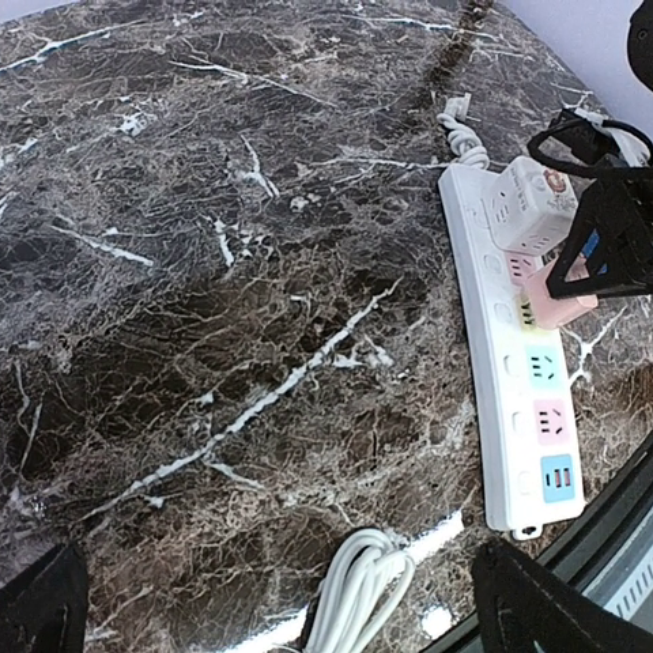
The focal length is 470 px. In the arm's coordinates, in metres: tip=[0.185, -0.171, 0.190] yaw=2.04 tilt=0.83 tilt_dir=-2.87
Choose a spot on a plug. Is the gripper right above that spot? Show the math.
Plug: at (554, 313)
Where the gripper would land: (220, 536)
Gap right in the picture ≈ 0.221 m
Gap up in the picture ≈ 0.133 m
Picture right, in the arm's axes = (cos(yaw), sin(yaw)) = (cos(2.04), sin(2.04)) = (-0.452, 0.892)
Picture up, in the arm's axes = (-sin(yaw), cos(yaw)) = (-0.892, -0.452)
Move = gap right · picture right + gap up · picture up = 0.221 · (-0.452, 0.892) + 0.133 · (-0.892, -0.452) = (-0.219, 0.137) m
New position = tip + move = (0.185, -0.171) + (-0.219, 0.137) = (-0.034, -0.034) m
Length of the move = √((-0.219)² + 0.137²) = 0.258 m
Lined up (within 0.02 m)? 0.258 ≥ 0.02, so no
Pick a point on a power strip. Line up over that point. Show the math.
Power strip: at (533, 479)
Where the gripper would land: (220, 536)
Gap right in the picture ≈ 0.208 m
Gap up in the picture ≈ 0.023 m
Picture right, in the arm's axes = (cos(yaw), sin(yaw)) = (cos(2.04), sin(2.04)) = (-0.452, 0.892)
Picture up, in the arm's axes = (-sin(yaw), cos(yaw)) = (-0.892, -0.452)
Move = gap right · picture right + gap up · picture up = 0.208 · (-0.452, 0.892) + 0.023 · (-0.892, -0.452) = (-0.115, 0.175) m
New position = tip + move = (0.185, -0.171) + (-0.115, 0.175) = (0.070, 0.004) m
Length of the move = √((-0.115)² + 0.175²) = 0.209 m
Lined up before moving (within 0.02 m)? 0.209 ≥ 0.02, so no
